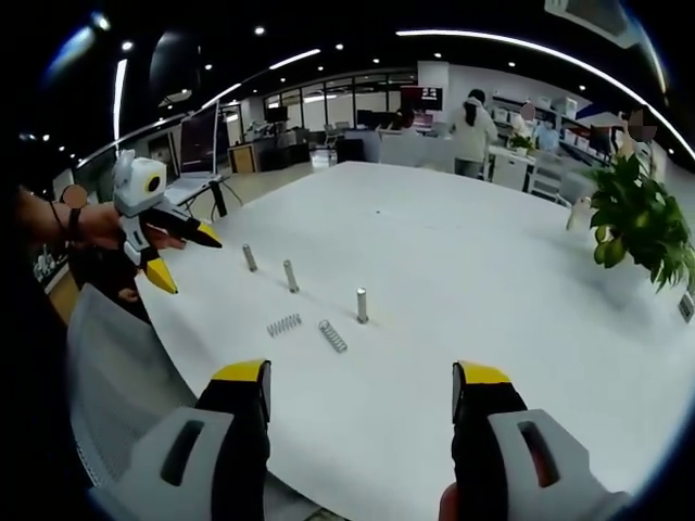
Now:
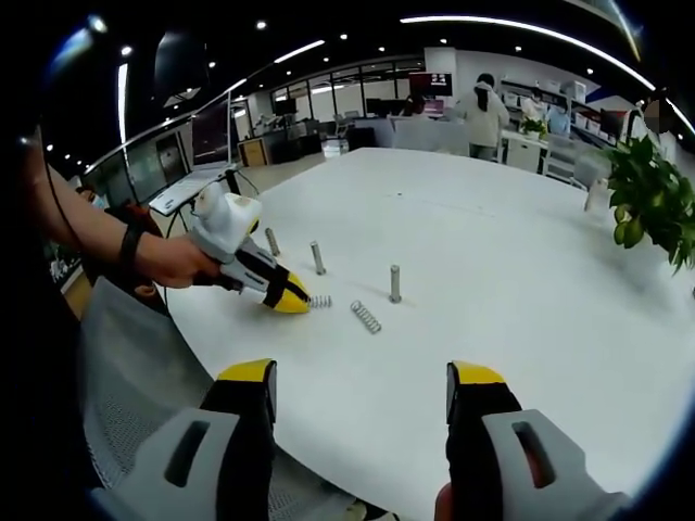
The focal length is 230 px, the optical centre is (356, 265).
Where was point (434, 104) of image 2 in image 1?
[424, 118]
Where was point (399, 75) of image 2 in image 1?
[391, 87]
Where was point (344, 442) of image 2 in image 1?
[308, 453]
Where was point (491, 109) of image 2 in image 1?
[479, 124]
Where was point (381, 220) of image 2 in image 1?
[357, 239]
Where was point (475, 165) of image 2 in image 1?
[458, 182]
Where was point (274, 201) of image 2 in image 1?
[255, 214]
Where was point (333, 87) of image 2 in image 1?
[326, 96]
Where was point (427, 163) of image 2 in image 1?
[409, 179]
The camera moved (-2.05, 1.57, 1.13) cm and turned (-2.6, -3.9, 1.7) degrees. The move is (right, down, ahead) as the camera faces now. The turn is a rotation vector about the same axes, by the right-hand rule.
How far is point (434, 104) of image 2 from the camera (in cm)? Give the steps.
Same point in image 1: (424, 118)
Lens distortion: too large to triangulate
Estimated depth ≈ 256.1 cm
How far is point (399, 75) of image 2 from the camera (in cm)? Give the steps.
Same point in image 1: (391, 87)
Lens distortion: too large to triangulate
Estimated depth ≈ 418.2 cm
